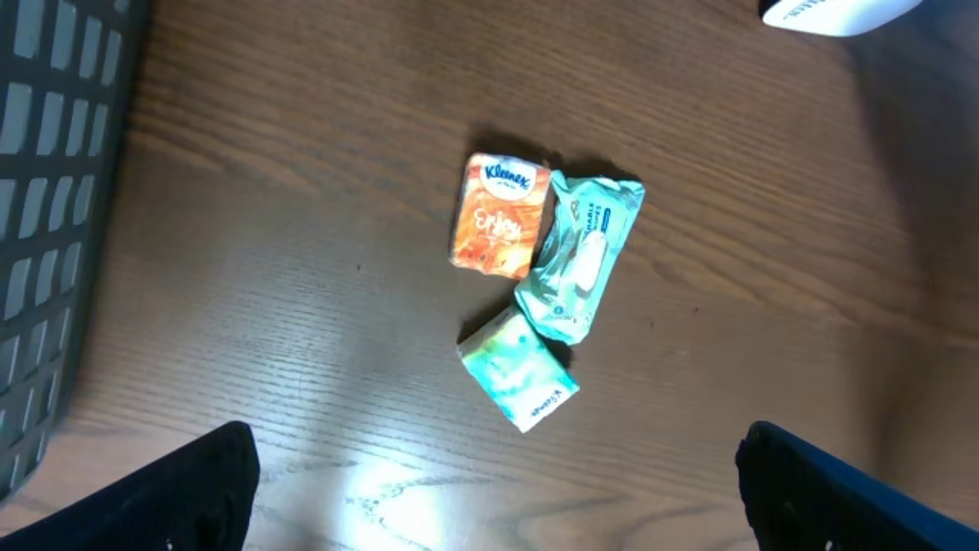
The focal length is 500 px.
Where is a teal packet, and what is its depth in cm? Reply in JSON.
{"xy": [600, 201], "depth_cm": 32.3}
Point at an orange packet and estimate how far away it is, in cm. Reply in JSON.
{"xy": [508, 182], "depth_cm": 31.1}
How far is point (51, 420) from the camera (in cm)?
28.2
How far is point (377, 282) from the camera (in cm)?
33.7
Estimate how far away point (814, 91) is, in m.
0.375
